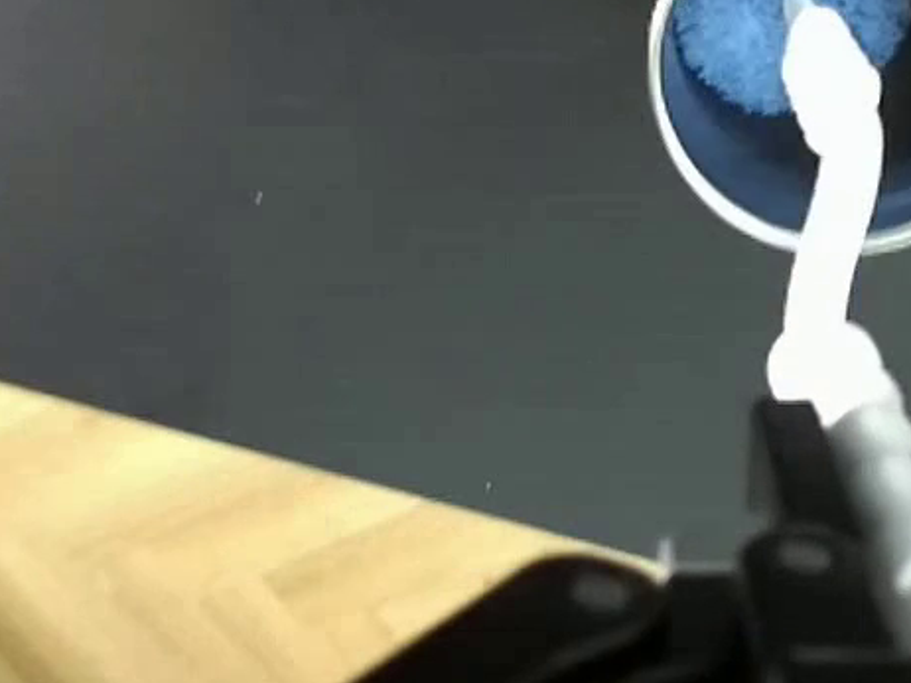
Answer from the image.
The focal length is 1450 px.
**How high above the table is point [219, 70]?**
0.0 centimeters.

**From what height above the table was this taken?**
52.4 centimeters.

